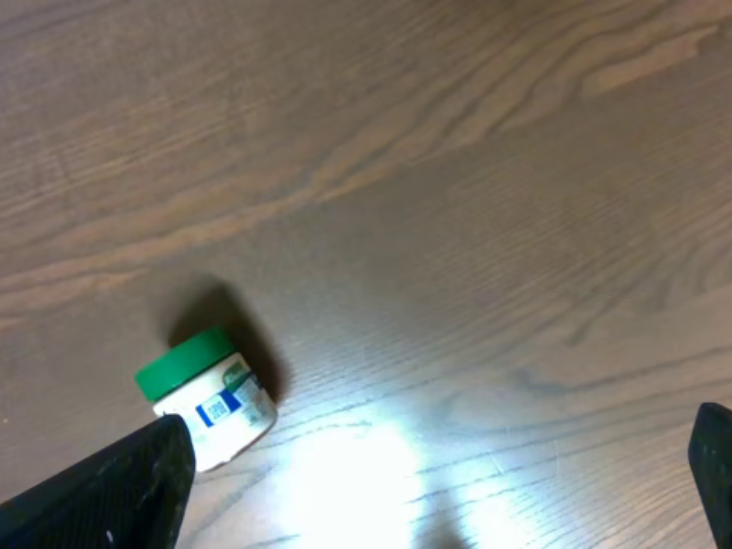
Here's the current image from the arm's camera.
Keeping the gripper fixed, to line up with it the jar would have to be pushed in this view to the right.
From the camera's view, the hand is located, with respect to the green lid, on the right.
